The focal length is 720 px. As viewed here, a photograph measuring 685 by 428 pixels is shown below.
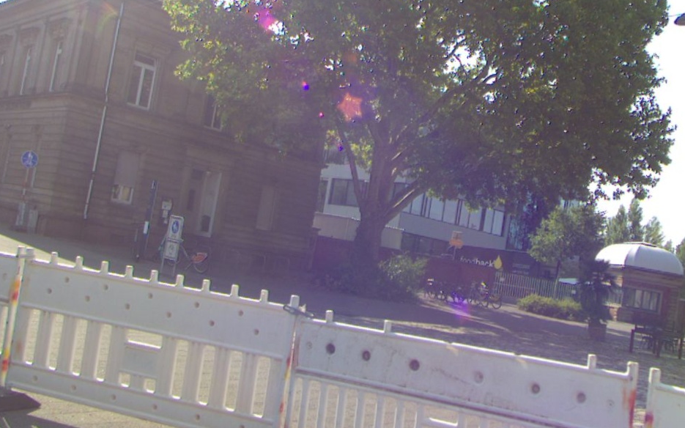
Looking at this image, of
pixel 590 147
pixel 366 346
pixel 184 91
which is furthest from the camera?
pixel 184 91

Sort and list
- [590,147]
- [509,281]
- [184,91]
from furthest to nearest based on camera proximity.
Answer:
[509,281]
[184,91]
[590,147]

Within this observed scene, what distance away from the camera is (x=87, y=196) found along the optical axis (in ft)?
94.6

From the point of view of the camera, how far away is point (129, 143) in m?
29.8

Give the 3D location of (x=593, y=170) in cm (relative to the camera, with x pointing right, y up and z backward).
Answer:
(1006, 168, -2858)

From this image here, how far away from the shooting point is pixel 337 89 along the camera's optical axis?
89.1 ft

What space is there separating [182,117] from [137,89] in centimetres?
501

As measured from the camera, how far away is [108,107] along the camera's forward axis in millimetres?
29082

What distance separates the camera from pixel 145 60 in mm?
33964

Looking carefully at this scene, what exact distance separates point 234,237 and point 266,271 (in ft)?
12.1

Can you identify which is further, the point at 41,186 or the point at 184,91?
the point at 184,91

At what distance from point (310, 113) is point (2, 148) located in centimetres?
1769

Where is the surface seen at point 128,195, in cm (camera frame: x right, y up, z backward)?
(-887, 75, -3057)

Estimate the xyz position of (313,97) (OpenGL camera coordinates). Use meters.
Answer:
(-0.90, 3.50, -22.76)

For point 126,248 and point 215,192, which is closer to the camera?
point 126,248

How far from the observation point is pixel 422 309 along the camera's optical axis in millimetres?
26574

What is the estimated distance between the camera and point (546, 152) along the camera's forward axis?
26.9 meters

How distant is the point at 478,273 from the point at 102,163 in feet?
76.5

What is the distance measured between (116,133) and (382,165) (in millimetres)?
10839

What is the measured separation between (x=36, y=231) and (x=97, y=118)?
4781 mm

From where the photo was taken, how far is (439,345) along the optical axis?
537 inches

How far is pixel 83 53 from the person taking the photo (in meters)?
28.4

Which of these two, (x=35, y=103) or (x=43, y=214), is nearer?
(x=43, y=214)
